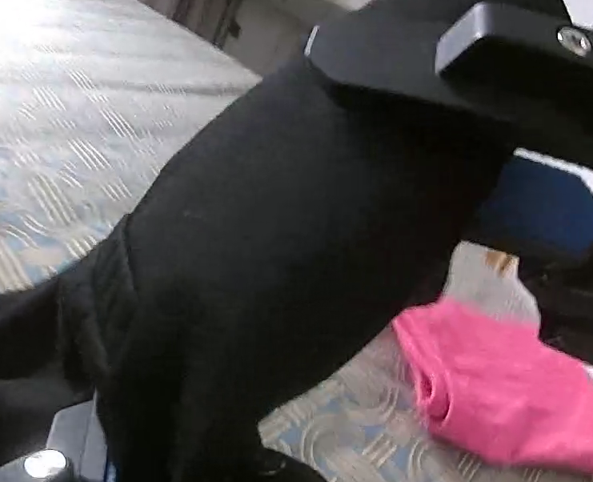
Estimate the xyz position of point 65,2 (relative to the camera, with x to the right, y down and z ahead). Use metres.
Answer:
(-0.483, -0.546, 0.924)

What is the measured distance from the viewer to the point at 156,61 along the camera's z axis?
2.639ft

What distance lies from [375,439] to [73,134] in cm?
43.0

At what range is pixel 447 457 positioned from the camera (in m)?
0.363

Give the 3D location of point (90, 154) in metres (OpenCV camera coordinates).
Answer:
(-0.212, -0.093, 0.478)

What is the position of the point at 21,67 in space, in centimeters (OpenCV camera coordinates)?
(-36.2, -24.5, 56.8)

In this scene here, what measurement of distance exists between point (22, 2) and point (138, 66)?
1.229 ft

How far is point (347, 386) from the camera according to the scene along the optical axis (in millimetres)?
388

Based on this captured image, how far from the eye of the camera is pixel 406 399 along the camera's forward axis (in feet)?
1.326

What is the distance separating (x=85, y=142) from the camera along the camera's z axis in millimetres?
491

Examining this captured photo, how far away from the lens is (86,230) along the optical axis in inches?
14.97

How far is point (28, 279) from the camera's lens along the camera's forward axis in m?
0.304

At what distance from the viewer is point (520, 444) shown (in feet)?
1.271

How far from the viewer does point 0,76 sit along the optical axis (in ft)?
1.718
